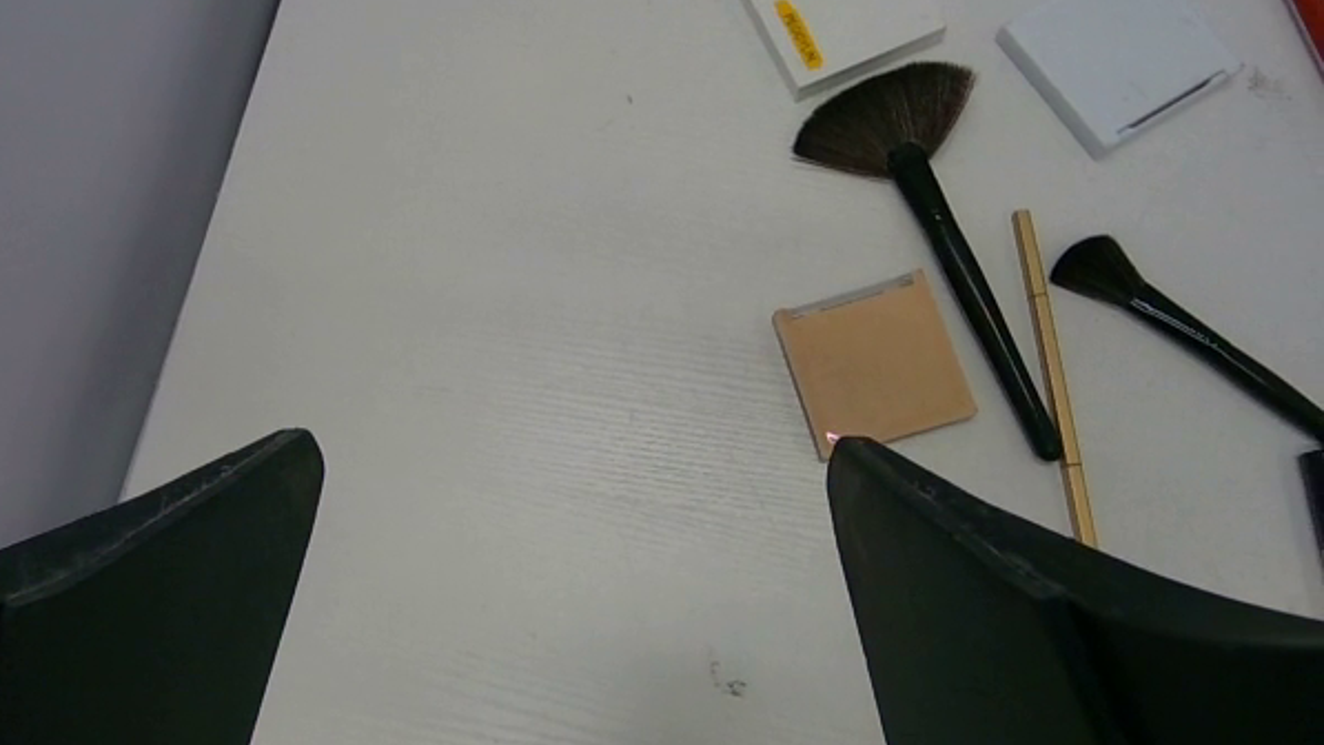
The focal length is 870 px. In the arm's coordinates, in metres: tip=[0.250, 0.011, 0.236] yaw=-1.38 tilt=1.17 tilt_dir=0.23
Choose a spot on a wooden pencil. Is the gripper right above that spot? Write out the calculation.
Wooden pencil: pixel (1054, 371)
Going straight down, the gripper lands at: (639, 544)
Offset right in the image ≈ 0.173 m
Offset up in the image ≈ 0.068 m
Image right, in the arm's axes = (cos(yaw), sin(yaw)) = (cos(-1.38), sin(-1.38)) = (0.190, -0.982)
Image up, in the arm's axes = (-sin(yaw), cos(yaw)) = (0.982, 0.190)
Move = offset right × image right + offset up × image up = 0.173 × (0.190, -0.982) + 0.068 × (0.982, 0.190) = (0.100, -0.157) m
Target = tip + move = (0.250, 0.011) + (0.100, -0.157) = (0.350, -0.146) m
Distance to move = √(0.100² + (-0.157)²) = 0.186 m
Lined up (within 0.02 m)? 0.186 ≥ 0.02, so no
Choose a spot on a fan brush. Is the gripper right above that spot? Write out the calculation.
Fan brush: pixel (930, 225)
Going straight down, the gripper lands at: (639, 544)
Offset right in the image ≈ 0.128 m
Offset up in the image ≈ 0.134 m
Image right, in the arm's axes = (cos(yaw), sin(yaw)) = (cos(-1.38), sin(-1.38)) = (0.190, -0.982)
Image up, in the arm's axes = (-sin(yaw), cos(yaw)) = (0.982, 0.190)
Move = offset right × image right + offset up × image up = 0.128 × (0.190, -0.982) + 0.134 × (0.982, 0.190) = (0.156, -0.100) m
Target = tip + move = (0.250, 0.011) + (0.156, -0.100) = (0.406, -0.089) m
Distance to move = √(0.156² + (-0.100)²) = 0.185 m
Lined up (within 0.02 m)? 0.185 ≥ 0.02, so no
